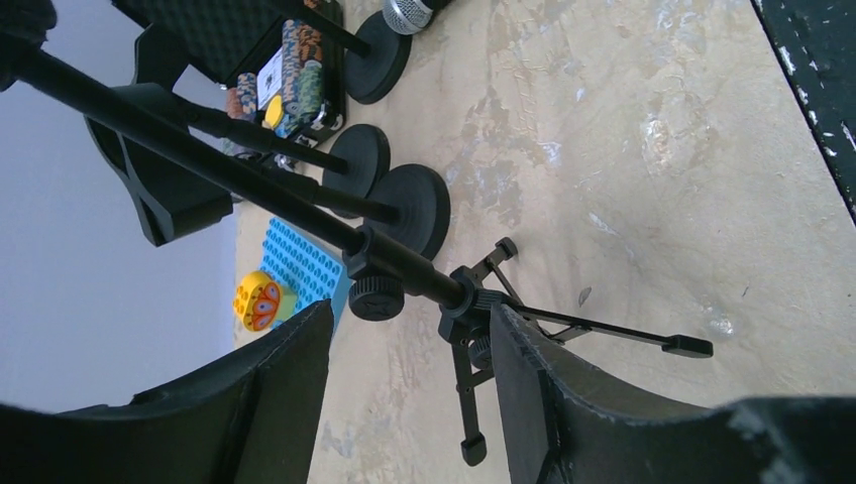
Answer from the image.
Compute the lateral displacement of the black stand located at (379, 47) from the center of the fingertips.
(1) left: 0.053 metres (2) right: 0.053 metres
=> 1
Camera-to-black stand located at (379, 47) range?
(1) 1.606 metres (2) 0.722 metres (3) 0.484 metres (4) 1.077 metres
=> 3
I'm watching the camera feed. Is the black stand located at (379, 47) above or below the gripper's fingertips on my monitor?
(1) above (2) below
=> 1
